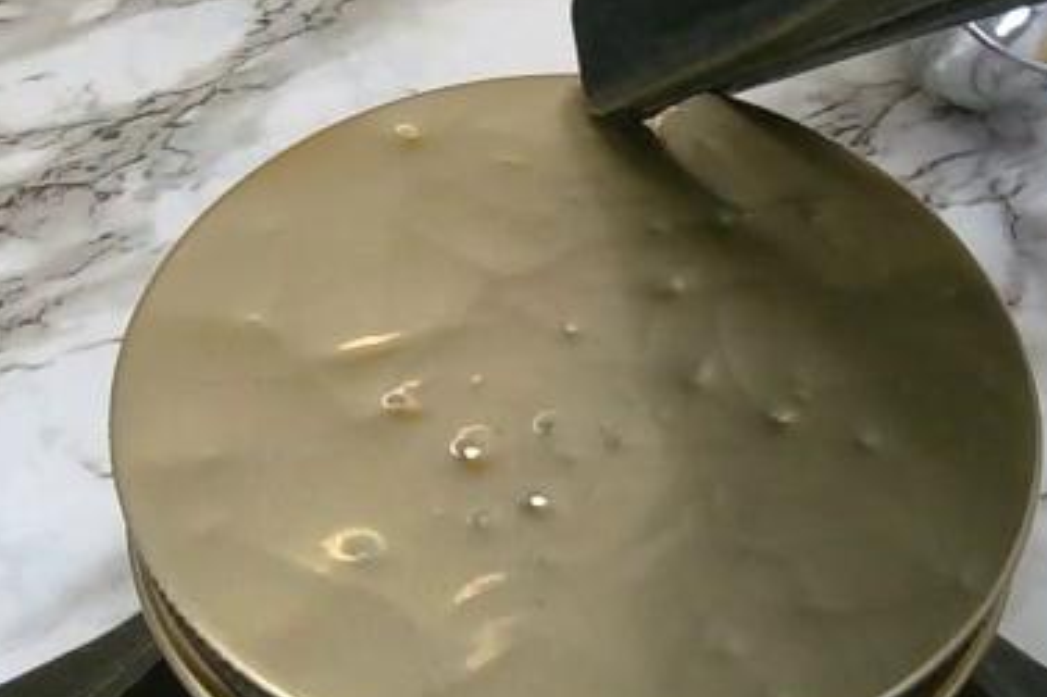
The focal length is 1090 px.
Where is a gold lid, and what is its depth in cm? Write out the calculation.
Pixel: (579, 462)
Opposite edges: (112, 417), (1033, 496)
Size in the image = sqrt((1033 - 112)^2 + (496 - 417)^2) = 924 px
Actual size ≈ 8.0 cm
Distance = focal length * actual size / size in the image = 1090 * 8.0 / 924 = 9.4 cm
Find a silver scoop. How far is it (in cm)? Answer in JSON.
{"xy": [1023, 56], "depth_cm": 20.6}
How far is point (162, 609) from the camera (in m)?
0.095
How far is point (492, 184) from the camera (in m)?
0.110
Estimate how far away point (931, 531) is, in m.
0.092
